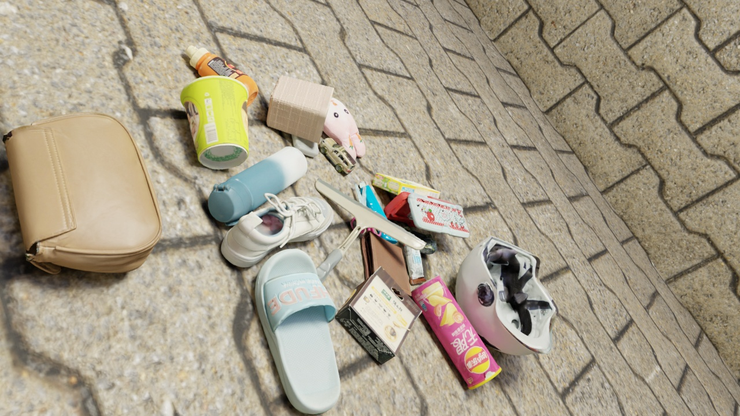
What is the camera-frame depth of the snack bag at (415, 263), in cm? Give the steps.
Edges: (409, 246), (418, 284)
Actual span across the line of sight ≈ 8.0 cm
Span in pixels = √((418 − 409)² + (284 − 246)²) = 39 px
Focal length ≈ 530 px
Distance = focal length × actual span ÷ span in pixels = 530 × 8.0 ÷ 39 = 108.7 cm
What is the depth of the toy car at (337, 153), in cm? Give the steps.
Edges: (321, 138), (351, 171)
Actual span across the line of sight ≈ 9.5 cm
Span in pixels = √((351 − 321)² + (171 − 138)²) = 45 px
Distance = focal length × actual span ÷ span in pixels = 530 × 9.5 ÷ 45 = 111.9 cm
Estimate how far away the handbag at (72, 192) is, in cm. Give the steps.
Edges: (85, 113), (86, 271)
Actual span across the line of sight ≈ 19.0 cm
Span in pixels = √((86 − 85)² + (271 − 113)²) = 158 px
Distance = focal length × actual span ÷ span in pixels = 530 × 19.0 ÷ 158 = 63.7 cm
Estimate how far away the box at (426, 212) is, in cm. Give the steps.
Edges: (384, 208), (469, 230)
Actual span across the line of sight ≈ 19.2 cm
Span in pixels = √((469 − 384)² + (230 − 208)²) = 88 px
Distance = focal length × actual span ÷ span in pixels = 530 × 19.2 ÷ 88 = 115.6 cm
